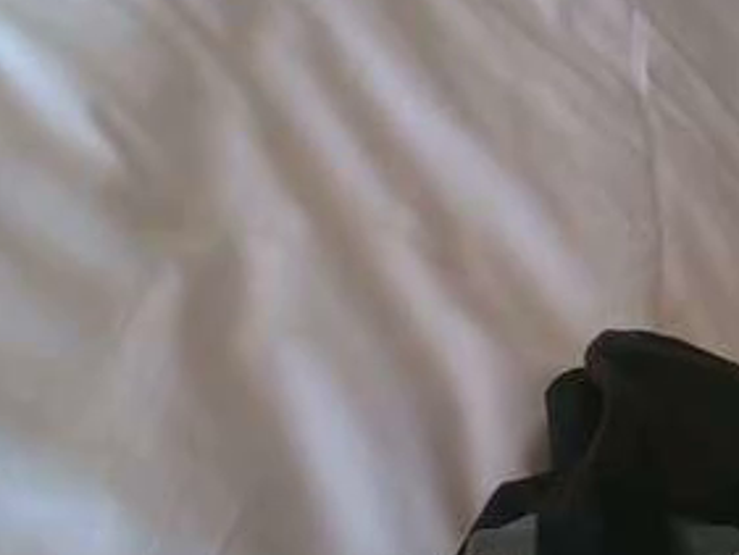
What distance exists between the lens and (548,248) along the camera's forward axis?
42.5 cm

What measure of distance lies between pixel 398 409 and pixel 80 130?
141 millimetres

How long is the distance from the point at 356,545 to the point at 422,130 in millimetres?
238

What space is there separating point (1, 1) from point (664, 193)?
29.7 cm

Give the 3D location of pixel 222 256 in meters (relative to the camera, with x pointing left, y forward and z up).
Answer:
(0.044, 0.335, 0.006)

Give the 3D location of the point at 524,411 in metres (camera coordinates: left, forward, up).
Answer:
(-0.051, 0.336, -0.044)

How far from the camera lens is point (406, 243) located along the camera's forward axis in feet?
1.277

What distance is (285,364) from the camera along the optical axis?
0.307 m

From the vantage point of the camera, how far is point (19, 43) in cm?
39.5

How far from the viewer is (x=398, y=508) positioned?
282 mm

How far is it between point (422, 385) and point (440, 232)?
0.095m

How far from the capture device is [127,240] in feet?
1.044

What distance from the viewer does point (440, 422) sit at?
316mm

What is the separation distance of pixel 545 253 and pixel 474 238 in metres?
0.032

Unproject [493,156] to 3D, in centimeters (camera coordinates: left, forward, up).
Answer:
(-5.6, 46.6, 5.4)

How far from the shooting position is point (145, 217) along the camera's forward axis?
0.333 m

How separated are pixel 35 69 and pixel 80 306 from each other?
13.0 cm

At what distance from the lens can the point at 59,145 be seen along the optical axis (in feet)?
1.132
